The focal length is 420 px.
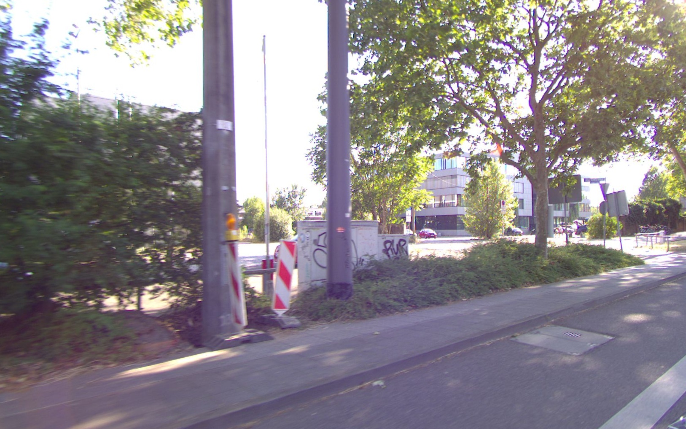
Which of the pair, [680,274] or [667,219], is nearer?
[680,274]

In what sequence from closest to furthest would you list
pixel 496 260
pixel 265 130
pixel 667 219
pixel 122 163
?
pixel 122 163 → pixel 265 130 → pixel 496 260 → pixel 667 219

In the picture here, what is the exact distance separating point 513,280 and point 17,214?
363 inches

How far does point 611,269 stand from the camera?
12.8 metres

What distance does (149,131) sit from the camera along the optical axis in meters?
6.50

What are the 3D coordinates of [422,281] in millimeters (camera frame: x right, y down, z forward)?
(1649, 1322, 8612)

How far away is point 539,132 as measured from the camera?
14.5 meters

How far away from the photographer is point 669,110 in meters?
30.1

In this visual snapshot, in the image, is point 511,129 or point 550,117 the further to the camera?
point 550,117

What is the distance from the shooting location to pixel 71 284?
461 cm

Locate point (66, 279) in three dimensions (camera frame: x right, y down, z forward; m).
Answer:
(-2.89, 0.66, 4.38)

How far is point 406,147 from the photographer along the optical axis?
13596 mm

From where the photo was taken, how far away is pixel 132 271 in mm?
5921

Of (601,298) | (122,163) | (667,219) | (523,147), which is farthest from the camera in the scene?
(667,219)

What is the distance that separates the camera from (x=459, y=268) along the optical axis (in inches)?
358

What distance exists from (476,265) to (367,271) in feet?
8.02

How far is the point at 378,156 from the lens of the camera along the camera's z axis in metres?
23.5

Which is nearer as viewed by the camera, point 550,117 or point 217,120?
point 217,120

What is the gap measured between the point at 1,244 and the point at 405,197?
2399cm

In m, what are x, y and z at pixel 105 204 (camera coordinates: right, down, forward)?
(-3.10, -0.12, 5.49)

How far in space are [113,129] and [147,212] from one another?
1.12 m

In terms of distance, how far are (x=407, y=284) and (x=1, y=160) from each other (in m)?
6.25

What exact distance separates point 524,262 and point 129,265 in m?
9.07
